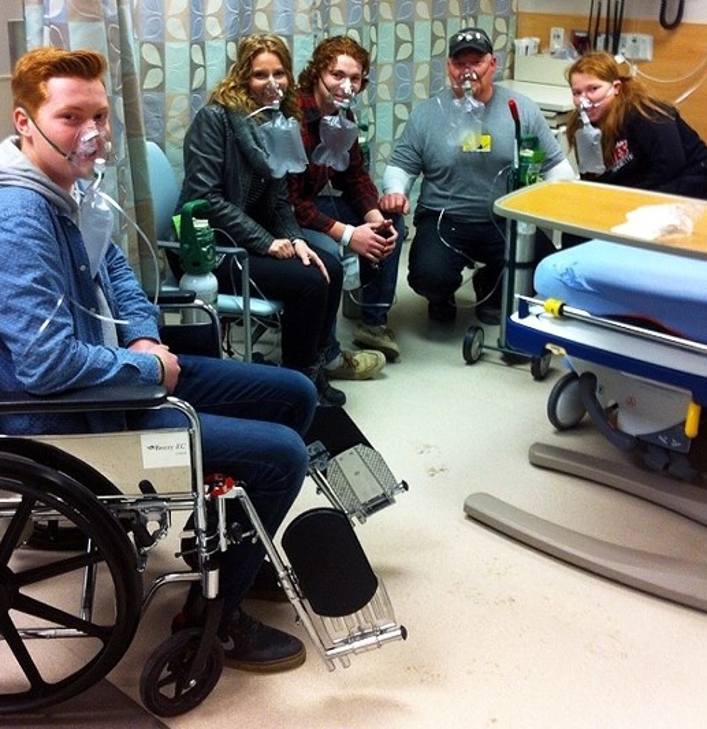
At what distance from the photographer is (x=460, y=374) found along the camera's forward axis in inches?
135

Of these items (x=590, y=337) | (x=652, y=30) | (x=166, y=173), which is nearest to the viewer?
(x=590, y=337)

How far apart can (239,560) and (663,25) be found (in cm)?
316

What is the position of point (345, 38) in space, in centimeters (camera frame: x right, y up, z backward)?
(-3, 99, -324)

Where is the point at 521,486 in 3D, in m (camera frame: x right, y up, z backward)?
(0.44, -0.32, -2.76)

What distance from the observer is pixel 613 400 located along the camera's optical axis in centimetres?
277

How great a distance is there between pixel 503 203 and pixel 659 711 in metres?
1.12

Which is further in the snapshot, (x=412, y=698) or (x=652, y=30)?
(x=652, y=30)

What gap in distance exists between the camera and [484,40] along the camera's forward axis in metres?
3.39

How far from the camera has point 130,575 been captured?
1.79m

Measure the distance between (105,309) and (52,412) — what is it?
316mm

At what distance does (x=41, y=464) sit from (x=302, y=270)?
1343 millimetres

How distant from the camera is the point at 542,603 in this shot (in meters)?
2.29

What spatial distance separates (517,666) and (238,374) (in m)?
0.81

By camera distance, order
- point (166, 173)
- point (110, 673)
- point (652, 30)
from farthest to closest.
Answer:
1. point (652, 30)
2. point (166, 173)
3. point (110, 673)

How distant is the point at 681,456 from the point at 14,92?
71.2 inches

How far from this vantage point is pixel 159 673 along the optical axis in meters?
1.91

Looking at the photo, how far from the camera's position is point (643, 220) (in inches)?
85.8

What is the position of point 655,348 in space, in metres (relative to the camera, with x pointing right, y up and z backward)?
(0.69, 0.04, -2.45)

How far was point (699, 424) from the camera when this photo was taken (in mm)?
2873

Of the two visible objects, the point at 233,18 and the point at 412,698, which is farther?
the point at 233,18

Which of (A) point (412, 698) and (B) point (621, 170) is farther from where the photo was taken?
(B) point (621, 170)

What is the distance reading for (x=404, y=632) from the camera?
6.64 feet
